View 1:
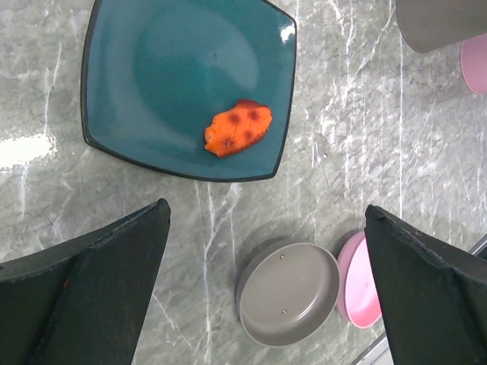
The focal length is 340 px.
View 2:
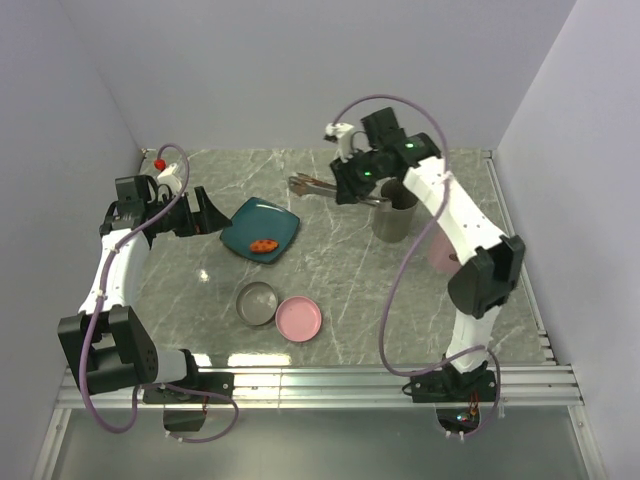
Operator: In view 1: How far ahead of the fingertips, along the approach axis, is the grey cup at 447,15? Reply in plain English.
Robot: That'd be 13.7 in.
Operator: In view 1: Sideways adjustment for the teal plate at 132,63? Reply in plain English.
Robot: That's 4.5 in to the left.
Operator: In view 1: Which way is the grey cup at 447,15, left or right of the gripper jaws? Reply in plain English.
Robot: That's right.
